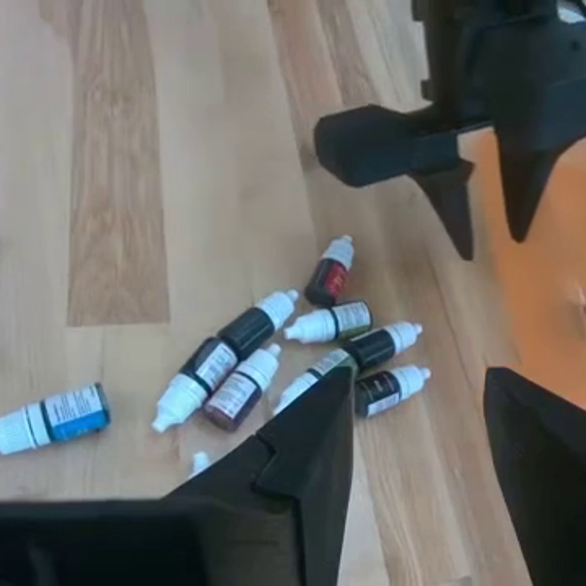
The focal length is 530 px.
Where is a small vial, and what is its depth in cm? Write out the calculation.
Location: (65, 415)
Edges: (33, 404), (46, 444)
Size in pixels = sqrt((46 - 33)**2 + (444 - 404)**2) = 42 px
True size ~ 1.7 cm
Distance from the camera = focal length * true size / size in pixels = 530 * 1.7 / 42 = 21.5 cm
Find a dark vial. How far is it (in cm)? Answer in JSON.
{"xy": [332, 267], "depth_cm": 29.7}
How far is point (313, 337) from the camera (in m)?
0.279
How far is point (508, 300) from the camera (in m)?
0.360
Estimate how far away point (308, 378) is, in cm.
26.4
